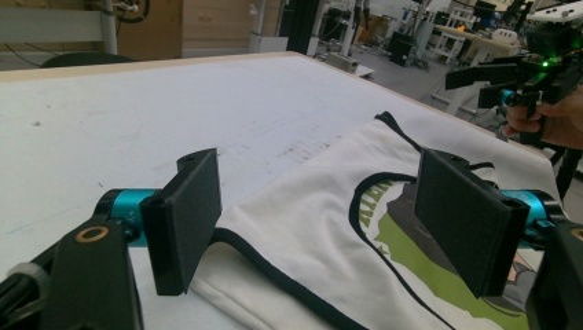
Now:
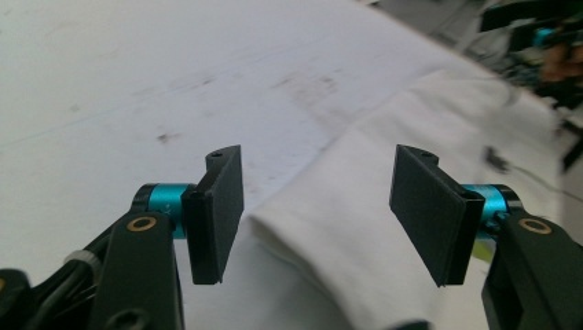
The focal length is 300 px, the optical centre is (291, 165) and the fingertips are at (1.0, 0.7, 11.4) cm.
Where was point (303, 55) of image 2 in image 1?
[305, 125]
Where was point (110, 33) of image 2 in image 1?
[134, 118]
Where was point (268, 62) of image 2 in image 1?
[273, 133]
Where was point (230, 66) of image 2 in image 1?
[239, 139]
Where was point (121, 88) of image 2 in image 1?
[142, 164]
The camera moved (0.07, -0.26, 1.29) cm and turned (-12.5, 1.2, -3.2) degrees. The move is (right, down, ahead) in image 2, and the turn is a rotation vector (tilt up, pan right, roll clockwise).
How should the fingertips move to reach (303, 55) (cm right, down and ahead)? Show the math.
Match in image 1: (305, 125)
Lens distortion: small
With the camera's turn undone = (305, 125) rotated by (12.5, -1.2, 3.2) degrees = (304, 56)
Shift in x = 304 - 303 = 1 px, too small to triangulate
Depth by eye ≈ 33.7 cm
Right of the camera = (x - centre x) · depth / focal length = (303 - 291) · 33.7 / 300 = 1.3 cm
Down from the camera = (y - centre y) · depth / focal length = (55 - 165) · 33.7 / 300 = -12.4 cm
Offset = (right, down, depth) - fingertips = (1.3, -12.4, 33.7) - (1.0, 0.7, 11.4) = (0.3, -13.1, 22.3) cm
If I closed now, would that point be between the fingertips? no
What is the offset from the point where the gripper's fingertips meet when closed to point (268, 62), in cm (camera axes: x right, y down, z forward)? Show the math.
Match in image 1: (273, 133)
Lens distortion: small
With the camera's turn undone = (273, 133) rotated by (12.5, -1.2, 3.2) degrees = (269, 63)
Shift in x = 269 - 268 = 1 px, too small to triangulate
Depth by eye ≈ 30.4 cm
Right of the camera = (x - centre x) · depth / focal length = (268 - 291) · 30.4 / 300 = -2.3 cm
Down from the camera = (y - centre y) · depth / focal length = (62 - 165) · 30.4 / 300 = -10.4 cm
Offset = (right, down, depth) - fingertips = (-2.3, -10.4, 30.4) - (1.0, 0.7, 11.4) = (-3.3, -11.1, 19.0) cm
If I closed now, would that point be between the fingertips? no
